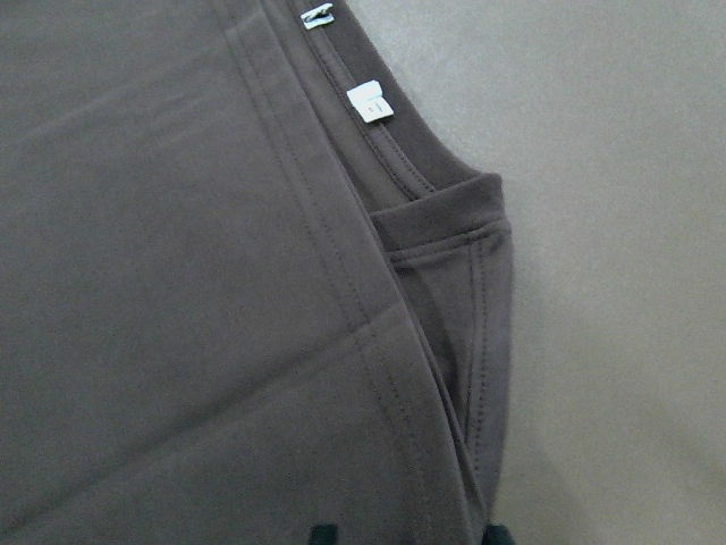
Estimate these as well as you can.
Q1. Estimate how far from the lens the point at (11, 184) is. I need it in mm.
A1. 228

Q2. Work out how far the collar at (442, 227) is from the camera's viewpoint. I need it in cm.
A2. 19.0

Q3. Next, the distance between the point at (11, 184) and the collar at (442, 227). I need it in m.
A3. 0.188

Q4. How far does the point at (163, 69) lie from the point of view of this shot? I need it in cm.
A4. 23.9

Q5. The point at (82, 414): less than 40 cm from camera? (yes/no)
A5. yes

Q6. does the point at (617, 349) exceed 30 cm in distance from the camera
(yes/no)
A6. no

